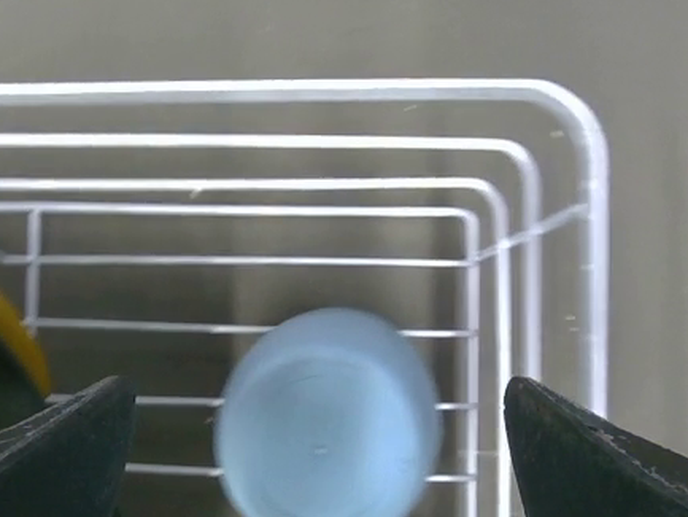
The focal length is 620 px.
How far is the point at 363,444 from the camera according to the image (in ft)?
0.50

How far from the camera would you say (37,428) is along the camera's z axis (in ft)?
0.34

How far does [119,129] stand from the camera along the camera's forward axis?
0.30m

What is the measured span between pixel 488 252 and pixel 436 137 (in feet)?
0.19

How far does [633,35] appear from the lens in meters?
0.29

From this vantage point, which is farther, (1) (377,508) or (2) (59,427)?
(1) (377,508)

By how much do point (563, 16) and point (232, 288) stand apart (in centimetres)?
19.8

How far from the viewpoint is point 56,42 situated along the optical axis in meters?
0.31

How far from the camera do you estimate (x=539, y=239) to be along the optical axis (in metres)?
0.28

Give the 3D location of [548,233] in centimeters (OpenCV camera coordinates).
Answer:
(9.2, -1.1, 28.4)

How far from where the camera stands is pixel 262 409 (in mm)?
157

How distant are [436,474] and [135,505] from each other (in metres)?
0.14

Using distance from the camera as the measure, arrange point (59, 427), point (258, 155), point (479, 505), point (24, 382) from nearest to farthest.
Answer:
point (59, 427) → point (24, 382) → point (479, 505) → point (258, 155)

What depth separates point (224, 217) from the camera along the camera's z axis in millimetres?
292

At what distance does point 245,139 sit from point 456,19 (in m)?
0.11

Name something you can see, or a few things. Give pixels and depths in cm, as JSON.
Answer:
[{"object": "upside-down light blue cup", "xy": [328, 428], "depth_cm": 15.3}]

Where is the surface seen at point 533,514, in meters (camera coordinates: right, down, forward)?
(0.039, 0.053, 0.126)
